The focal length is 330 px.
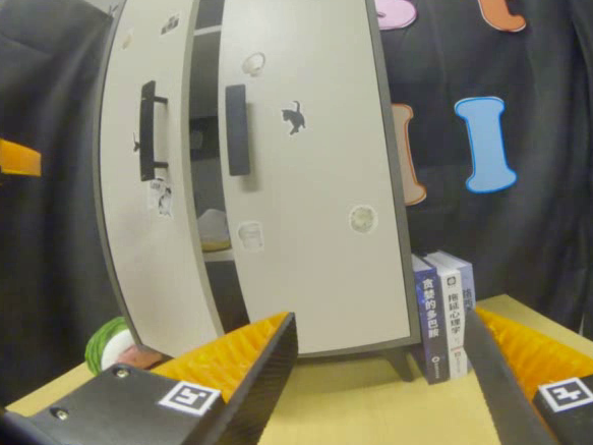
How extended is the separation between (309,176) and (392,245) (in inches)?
6.68

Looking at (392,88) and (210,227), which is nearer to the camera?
(210,227)

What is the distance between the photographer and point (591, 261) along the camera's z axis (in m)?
0.79

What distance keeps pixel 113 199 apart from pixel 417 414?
0.59 meters

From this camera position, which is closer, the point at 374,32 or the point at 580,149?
the point at 374,32

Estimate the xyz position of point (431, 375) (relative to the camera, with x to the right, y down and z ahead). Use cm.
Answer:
(21.1, 31.2, 47.8)

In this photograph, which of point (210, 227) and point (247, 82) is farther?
point (210, 227)

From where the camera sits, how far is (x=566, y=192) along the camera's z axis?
30.50 inches

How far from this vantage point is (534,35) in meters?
0.68

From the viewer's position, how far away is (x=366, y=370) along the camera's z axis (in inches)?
22.64

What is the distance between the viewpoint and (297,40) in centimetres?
45.6

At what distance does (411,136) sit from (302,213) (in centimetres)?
52.0

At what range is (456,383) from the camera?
1.499 ft

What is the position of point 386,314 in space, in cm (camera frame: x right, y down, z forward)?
(13.3, 16.7, 48.4)

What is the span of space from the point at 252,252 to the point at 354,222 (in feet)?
0.54

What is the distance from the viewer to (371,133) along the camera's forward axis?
457 mm

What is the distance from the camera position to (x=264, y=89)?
0.47m

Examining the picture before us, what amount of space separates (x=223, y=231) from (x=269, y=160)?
160 millimetres

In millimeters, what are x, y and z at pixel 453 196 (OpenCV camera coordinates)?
(437, -78, 835)

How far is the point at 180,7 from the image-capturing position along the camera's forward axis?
13.47 inches

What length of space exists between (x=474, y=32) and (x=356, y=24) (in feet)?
1.98
